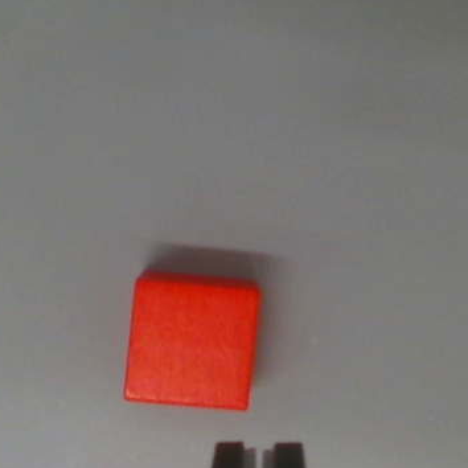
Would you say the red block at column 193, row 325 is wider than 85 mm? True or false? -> False
